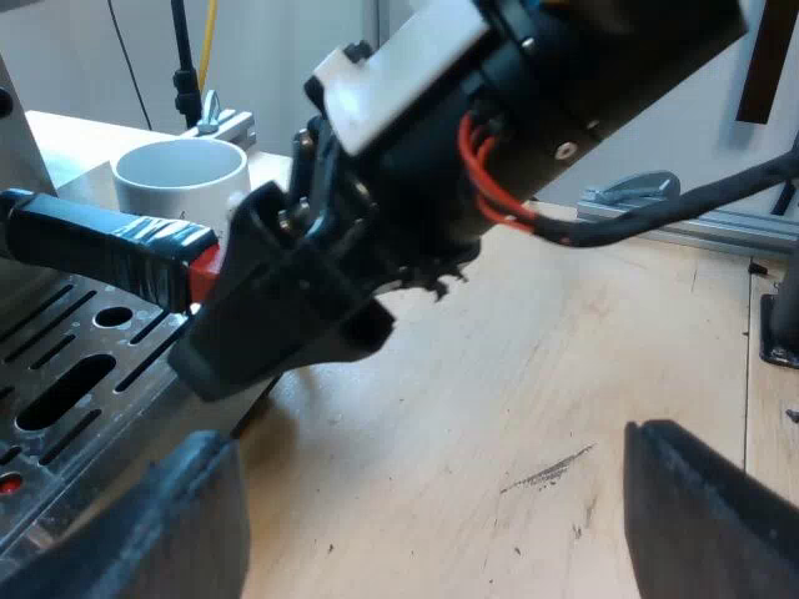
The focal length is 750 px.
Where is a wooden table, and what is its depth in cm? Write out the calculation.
Position in the image: (524, 374)
Edges: (262, 413), (743, 413)
Apparent size = 743 - 262 = 481 px
Actual size ~ 27.0 cm
Depth = focal length * actual size / apparent size = 750 * 27.0 / 481 = 42.1 cm
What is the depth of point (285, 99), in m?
1.27
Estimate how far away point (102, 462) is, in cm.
31.6
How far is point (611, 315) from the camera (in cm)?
51.1
